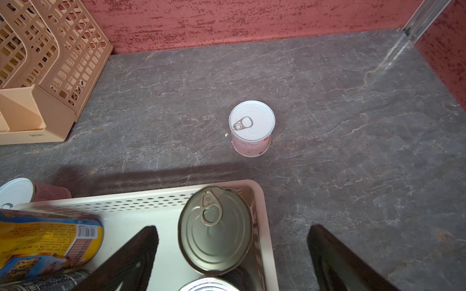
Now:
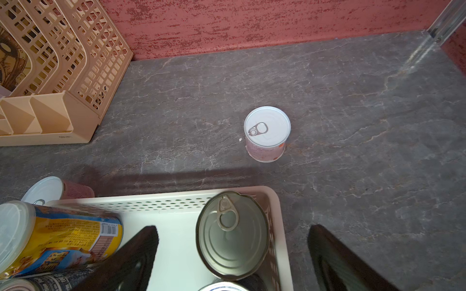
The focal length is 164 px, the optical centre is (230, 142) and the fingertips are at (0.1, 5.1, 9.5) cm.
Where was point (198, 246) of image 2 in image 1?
[180, 243]
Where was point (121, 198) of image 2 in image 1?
[99, 198]
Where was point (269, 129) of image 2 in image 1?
[254, 123]
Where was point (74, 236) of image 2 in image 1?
[45, 241]
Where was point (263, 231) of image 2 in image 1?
[247, 225]
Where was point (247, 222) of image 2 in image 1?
[231, 215]
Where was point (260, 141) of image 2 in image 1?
[245, 135]
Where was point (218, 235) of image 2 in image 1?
[201, 231]
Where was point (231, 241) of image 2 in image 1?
[214, 236]
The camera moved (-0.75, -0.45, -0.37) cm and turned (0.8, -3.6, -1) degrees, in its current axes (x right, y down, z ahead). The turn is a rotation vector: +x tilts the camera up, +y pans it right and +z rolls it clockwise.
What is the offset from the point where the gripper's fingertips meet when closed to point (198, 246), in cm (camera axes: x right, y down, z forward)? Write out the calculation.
Match in image 1: (180, 243)
Lens distortion: small
Without the rotation = (180, 243) rotated by (-0.8, 3.6, 1) degrees = (189, 244)
Parallax in x = 189 − 198 = -9 px, too small to triangulate
Depth by eye ≈ 16.3 cm
Right of the camera ≈ -3.2 cm
Down from the camera ≈ 9.7 cm
Offset = (right, down, depth) − fingertips = (-3.2, 9.7, 16.3) − (0.1, 5.1, 9.5) = (-3.3, 4.6, 6.8) cm
Between the fingers? no
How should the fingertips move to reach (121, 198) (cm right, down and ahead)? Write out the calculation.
Match in image 1: (99, 198)
Lens distortion: small
Without the rotation = (99, 198) rotated by (-0.8, 3.6, 1) degrees = (114, 196)
Parallax in x = 114 − 121 = -7 px, too small to triangulate
Depth by eye ≈ 22.4 cm
Right of the camera ≈ -14.9 cm
Down from the camera ≈ 7.1 cm
Offset = (right, down, depth) − fingertips = (-14.9, 7.1, 22.4) − (0.1, 5.1, 9.5) = (-15.0, 2.0, 12.9) cm
Between the fingers? no
